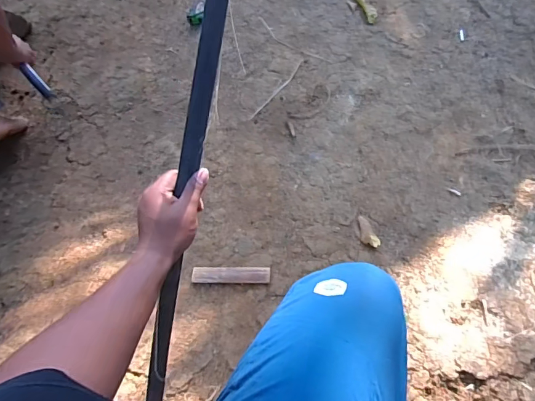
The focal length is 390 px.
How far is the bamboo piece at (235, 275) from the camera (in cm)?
86.7
